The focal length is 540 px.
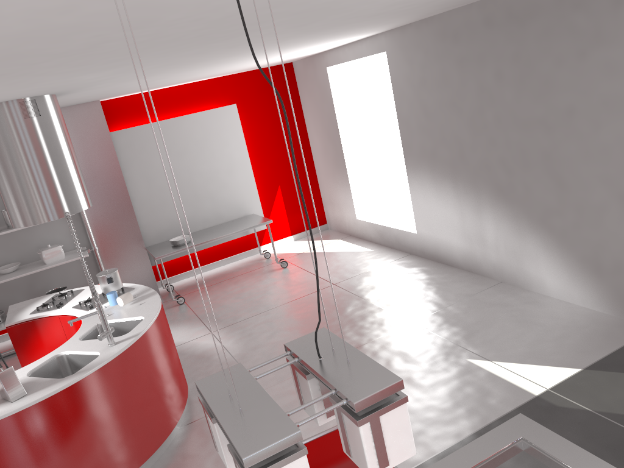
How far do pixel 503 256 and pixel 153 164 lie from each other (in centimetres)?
443

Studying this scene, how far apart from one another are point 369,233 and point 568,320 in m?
3.42

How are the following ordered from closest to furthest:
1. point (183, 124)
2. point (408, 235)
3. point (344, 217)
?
1. point (408, 235)
2. point (183, 124)
3. point (344, 217)

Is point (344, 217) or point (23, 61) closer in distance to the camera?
point (23, 61)

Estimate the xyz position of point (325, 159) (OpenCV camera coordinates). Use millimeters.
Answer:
(193, -1101, 7969)

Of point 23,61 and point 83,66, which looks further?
point 83,66

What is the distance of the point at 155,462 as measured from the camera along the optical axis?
12.3 ft

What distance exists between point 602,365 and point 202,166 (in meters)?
5.31

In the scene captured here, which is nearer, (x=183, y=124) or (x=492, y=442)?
(x=492, y=442)

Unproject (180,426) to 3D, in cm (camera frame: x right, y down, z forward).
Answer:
(-100, 146, 410)

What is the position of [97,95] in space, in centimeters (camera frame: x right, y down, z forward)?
(-224, -145, 564)

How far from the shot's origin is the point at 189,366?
5.04 metres

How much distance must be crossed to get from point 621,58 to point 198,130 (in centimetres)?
507

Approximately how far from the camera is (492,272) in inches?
214

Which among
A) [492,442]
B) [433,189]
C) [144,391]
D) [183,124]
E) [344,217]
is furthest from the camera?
[344,217]

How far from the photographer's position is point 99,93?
5.45 m

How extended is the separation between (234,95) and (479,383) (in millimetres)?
5374

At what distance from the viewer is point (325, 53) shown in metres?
7.03

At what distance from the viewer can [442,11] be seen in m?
4.78

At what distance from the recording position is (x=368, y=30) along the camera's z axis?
5.12m

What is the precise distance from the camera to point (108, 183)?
22.1ft

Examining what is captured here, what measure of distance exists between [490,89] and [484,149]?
0.56 meters

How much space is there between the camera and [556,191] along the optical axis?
4417 millimetres
